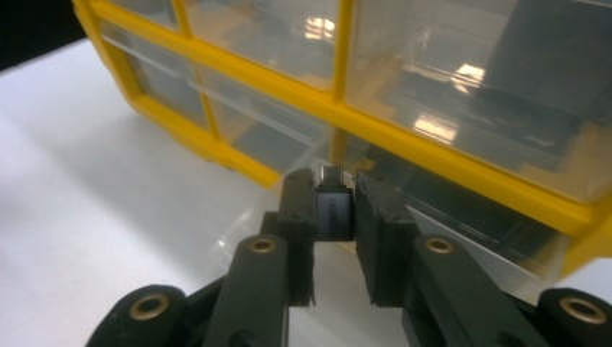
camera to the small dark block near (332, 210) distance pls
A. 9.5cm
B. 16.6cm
A. 9.5cm
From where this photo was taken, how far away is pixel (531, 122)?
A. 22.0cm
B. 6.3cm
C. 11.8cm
C. 11.8cm
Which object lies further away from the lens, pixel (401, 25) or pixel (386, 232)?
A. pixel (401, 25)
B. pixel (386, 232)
A. pixel (401, 25)
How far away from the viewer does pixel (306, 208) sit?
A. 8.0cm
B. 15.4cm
A. 8.0cm
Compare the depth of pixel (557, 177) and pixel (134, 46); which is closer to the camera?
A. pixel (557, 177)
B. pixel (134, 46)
A. pixel (557, 177)
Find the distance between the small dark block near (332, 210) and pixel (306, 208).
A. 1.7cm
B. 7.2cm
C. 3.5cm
A. 1.7cm
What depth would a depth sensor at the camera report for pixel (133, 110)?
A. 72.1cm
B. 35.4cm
B. 35.4cm
